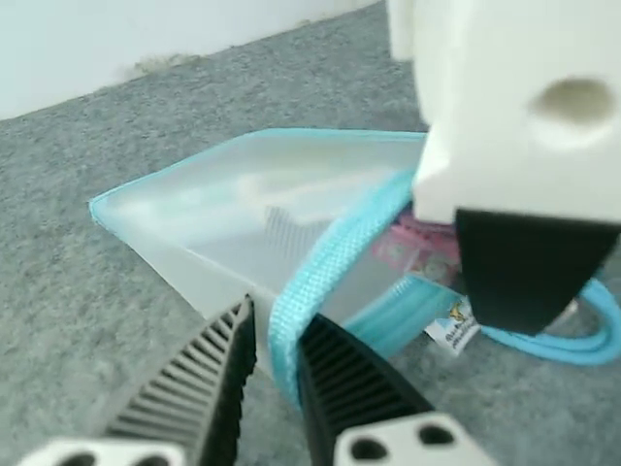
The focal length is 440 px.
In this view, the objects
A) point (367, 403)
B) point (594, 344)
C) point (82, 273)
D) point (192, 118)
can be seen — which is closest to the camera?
point (367, 403)

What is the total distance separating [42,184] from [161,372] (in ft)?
0.812

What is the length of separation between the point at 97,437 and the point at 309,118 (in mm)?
250

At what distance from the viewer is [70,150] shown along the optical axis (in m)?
0.304

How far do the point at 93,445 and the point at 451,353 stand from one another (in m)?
0.144

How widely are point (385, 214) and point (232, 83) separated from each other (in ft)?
0.885

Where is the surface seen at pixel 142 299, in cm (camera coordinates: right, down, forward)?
(-8.2, 3.0, 21.6)

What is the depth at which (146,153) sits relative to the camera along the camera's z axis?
293 mm

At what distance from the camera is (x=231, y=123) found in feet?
0.993

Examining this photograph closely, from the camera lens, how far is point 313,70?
1.075ft

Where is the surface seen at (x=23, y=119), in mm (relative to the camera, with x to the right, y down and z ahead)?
(-220, -91, 338)

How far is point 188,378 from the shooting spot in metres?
0.087

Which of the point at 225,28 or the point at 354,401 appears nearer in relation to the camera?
the point at 354,401

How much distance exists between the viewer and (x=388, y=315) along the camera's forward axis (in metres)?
0.116

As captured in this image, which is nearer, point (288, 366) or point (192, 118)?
point (288, 366)

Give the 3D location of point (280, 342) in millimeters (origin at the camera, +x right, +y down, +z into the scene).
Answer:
(-6, 23, 97)

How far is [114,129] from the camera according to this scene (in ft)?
1.032

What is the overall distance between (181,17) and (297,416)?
0.322 m

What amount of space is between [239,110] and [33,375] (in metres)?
0.205

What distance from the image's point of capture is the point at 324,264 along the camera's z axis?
9.7 cm

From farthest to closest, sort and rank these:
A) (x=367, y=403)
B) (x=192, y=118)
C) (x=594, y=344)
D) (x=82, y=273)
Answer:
1. (x=192, y=118)
2. (x=82, y=273)
3. (x=594, y=344)
4. (x=367, y=403)

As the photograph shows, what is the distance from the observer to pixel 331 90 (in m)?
0.308

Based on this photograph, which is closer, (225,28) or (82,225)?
(82,225)
